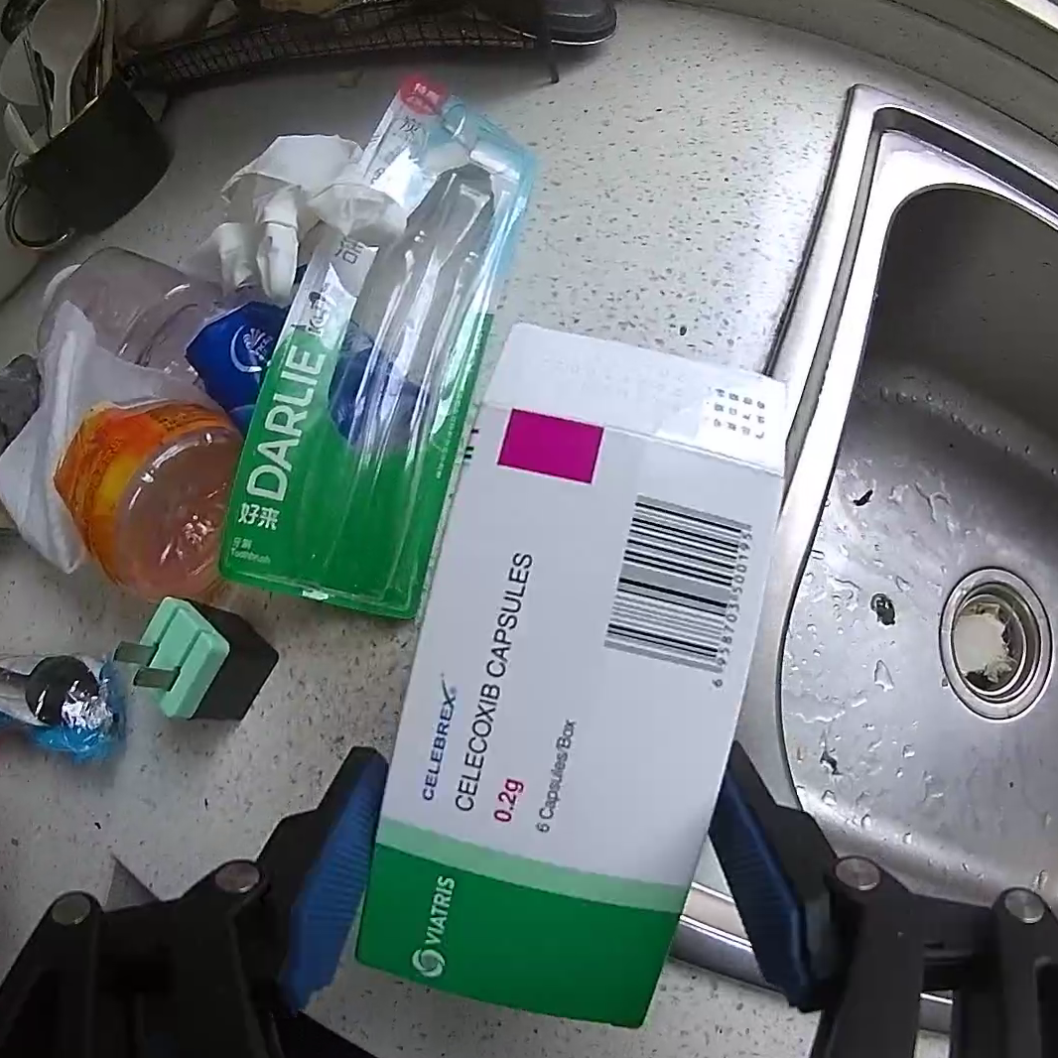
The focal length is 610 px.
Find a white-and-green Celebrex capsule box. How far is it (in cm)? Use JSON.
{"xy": [584, 677], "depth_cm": 10.0}
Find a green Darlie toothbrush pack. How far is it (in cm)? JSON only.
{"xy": [365, 389], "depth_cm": 17.4}
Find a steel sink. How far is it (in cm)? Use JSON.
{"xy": [1040, 419], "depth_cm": 32.0}
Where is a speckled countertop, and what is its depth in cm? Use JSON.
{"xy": [693, 200], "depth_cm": 20.3}
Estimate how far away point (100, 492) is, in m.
0.14
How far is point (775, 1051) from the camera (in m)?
0.14
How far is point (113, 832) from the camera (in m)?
0.18
